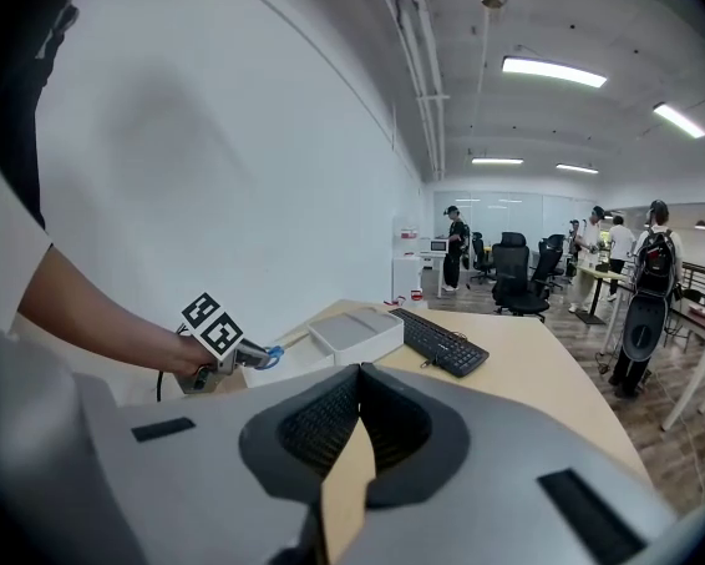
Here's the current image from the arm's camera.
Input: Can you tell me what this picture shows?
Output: A gripper's view of a light wooden desk with a black keyboard and a pale box on it, an arm reaching in with a marker-tagged device on the left, and people standing among desks and office chairs in the room behind.
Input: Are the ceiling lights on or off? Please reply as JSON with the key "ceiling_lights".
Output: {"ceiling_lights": "on"}
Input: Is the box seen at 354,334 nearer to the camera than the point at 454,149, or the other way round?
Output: the box seen at 354,334
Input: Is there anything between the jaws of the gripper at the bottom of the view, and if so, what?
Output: Nothing, the jaws look empty
